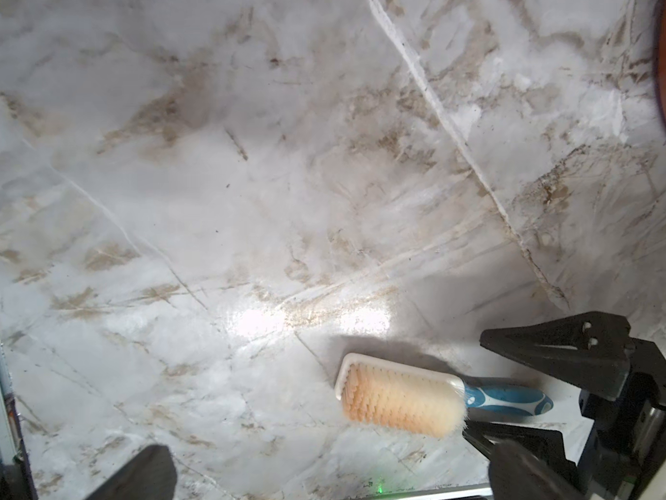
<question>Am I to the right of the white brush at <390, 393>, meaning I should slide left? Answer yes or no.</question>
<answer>No.</answer>
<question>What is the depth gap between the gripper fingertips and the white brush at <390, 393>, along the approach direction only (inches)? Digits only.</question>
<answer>3.9</answer>
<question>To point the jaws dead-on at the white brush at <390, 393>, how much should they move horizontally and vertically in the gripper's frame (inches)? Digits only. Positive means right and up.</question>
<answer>1.5, -3.1</answer>
